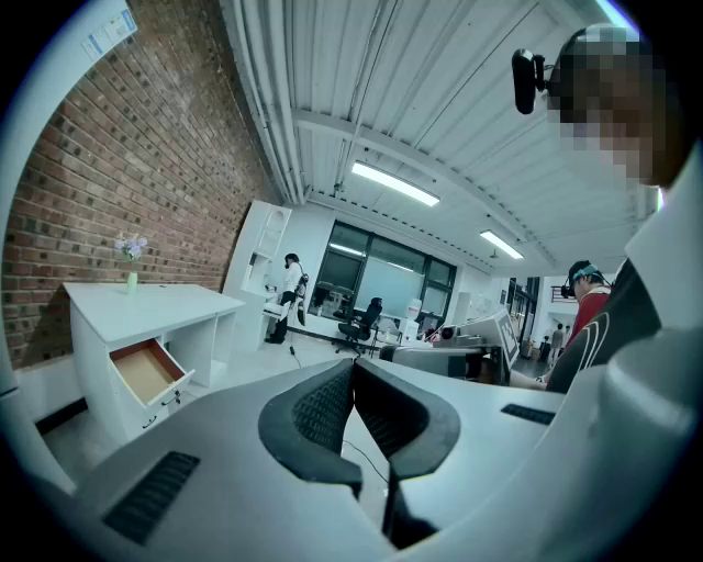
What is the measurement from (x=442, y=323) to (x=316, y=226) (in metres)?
4.276

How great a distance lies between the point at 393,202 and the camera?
309.3cm

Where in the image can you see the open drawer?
(148, 372)

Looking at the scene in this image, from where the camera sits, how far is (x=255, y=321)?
1978mm

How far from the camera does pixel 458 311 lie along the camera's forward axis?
3.984m

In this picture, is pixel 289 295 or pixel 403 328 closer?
pixel 289 295

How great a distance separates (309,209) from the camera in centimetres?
351.9

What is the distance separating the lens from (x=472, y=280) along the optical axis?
4.229 meters

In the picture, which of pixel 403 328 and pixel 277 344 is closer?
pixel 277 344

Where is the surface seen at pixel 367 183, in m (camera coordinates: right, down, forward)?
(0.298, -1.726, 2.760)

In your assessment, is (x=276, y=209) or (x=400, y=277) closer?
(x=276, y=209)

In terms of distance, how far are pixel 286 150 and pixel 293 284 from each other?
80.43 inches

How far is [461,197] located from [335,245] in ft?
9.134

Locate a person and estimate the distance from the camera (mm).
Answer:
(288,291), 2595 mm

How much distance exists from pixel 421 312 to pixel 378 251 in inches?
79.27

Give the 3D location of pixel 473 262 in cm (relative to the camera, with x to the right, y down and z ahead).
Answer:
(358.0, -46.2, 417.7)

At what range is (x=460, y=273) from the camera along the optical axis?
168.22 inches

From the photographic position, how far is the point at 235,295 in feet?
6.293

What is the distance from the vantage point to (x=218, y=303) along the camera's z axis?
111.0 centimetres
